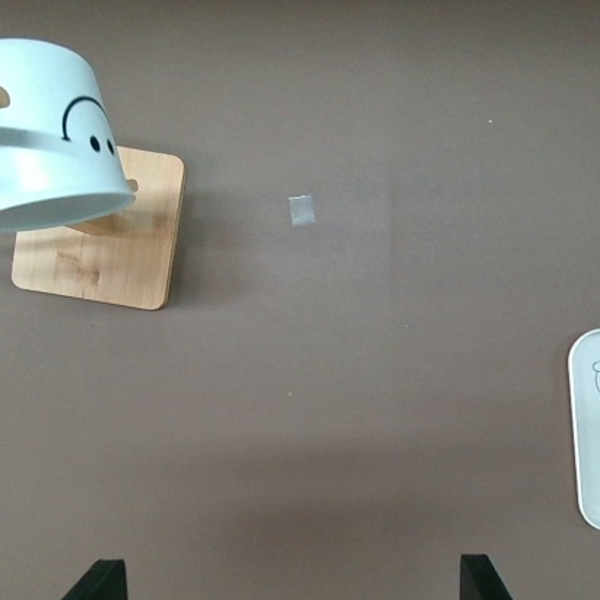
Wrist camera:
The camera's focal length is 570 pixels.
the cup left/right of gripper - left
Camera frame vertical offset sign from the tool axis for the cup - up
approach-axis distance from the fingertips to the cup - 150 mm
